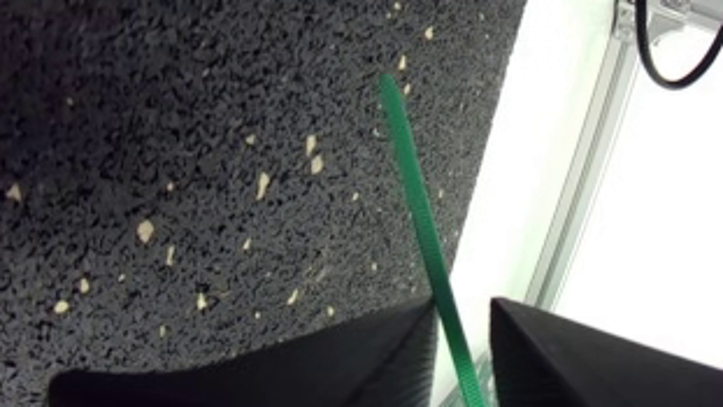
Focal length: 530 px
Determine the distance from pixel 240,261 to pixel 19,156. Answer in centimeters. Around 7.8 centimeters
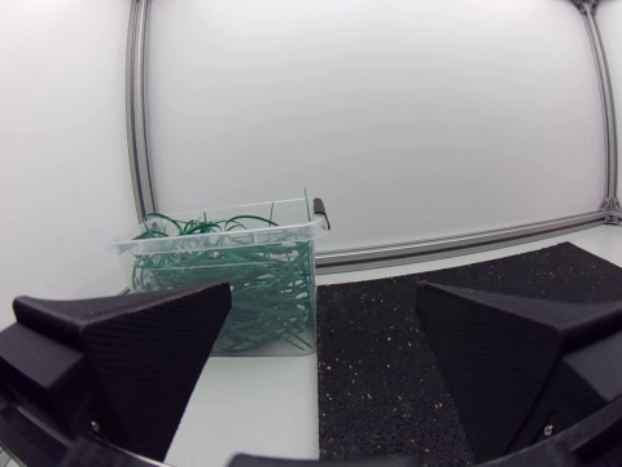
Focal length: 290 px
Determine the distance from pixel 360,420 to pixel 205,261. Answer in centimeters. Around 22.7 centimeters
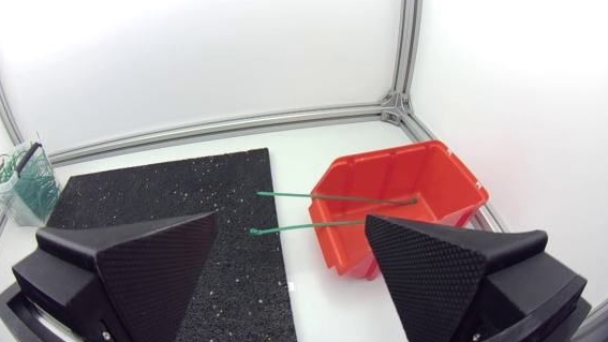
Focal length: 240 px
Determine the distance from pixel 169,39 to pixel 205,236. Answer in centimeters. Around 52.8 centimeters
